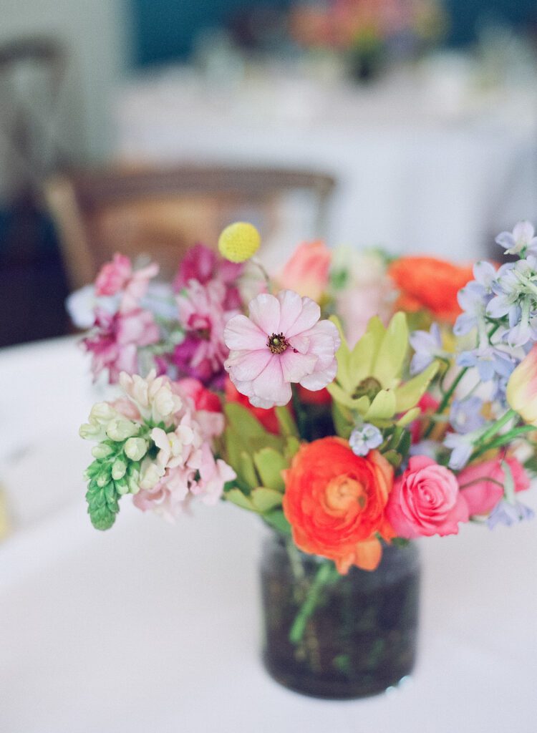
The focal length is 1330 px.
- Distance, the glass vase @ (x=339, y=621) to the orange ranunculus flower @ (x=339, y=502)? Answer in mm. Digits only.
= 120
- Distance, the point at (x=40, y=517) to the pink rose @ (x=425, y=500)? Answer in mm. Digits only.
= 408
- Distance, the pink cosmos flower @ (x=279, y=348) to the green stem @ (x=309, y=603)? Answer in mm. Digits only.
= 204
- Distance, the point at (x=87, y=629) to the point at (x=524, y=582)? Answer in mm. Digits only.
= 306
